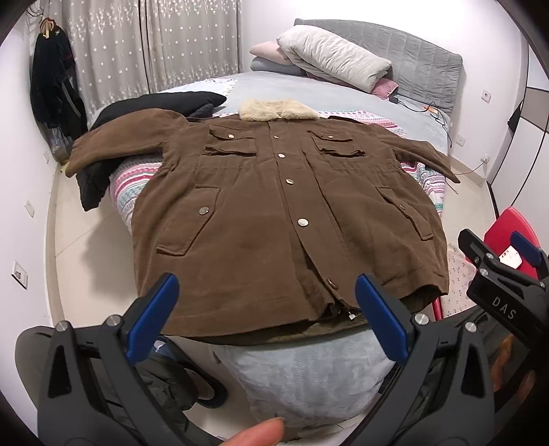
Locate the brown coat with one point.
(275, 213)
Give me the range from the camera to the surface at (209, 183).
The surface at (209, 183) sits about 0.340 m away.
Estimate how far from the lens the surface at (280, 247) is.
The depth is 0.229 m.
